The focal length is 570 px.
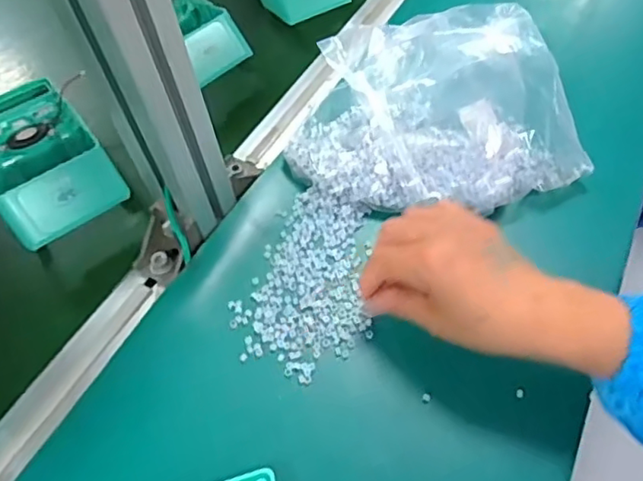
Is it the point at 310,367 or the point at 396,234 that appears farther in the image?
the point at 310,367

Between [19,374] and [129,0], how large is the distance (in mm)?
280

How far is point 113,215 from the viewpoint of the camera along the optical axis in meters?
0.50

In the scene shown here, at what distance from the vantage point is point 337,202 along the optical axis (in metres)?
0.47

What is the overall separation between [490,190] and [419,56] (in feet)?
0.41

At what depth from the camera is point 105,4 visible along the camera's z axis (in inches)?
10.90

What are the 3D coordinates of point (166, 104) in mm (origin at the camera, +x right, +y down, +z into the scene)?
(-89, -82, 349)

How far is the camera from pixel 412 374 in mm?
406

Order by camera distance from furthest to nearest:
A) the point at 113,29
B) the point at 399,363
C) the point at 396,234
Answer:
1. the point at 399,363
2. the point at 396,234
3. the point at 113,29

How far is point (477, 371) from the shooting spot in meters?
0.40

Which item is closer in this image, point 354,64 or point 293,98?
point 354,64

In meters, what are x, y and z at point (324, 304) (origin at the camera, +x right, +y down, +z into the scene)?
(0.005, 0.044, 0.436)

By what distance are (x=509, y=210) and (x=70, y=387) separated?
13.51 inches

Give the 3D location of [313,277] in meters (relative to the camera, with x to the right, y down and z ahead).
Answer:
(-0.003, 0.025, 0.447)

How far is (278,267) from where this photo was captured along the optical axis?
1.484 feet

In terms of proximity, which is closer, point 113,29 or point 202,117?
point 113,29

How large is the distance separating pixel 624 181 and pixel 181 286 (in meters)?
0.39

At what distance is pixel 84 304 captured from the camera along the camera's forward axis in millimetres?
468

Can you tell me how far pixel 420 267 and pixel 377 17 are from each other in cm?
36.6

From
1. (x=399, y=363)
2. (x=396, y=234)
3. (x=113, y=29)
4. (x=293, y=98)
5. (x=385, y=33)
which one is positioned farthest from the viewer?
(x=293, y=98)

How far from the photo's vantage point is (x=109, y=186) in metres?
0.48

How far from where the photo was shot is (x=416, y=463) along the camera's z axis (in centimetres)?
38.8

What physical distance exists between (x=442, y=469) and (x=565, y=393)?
0.10 meters
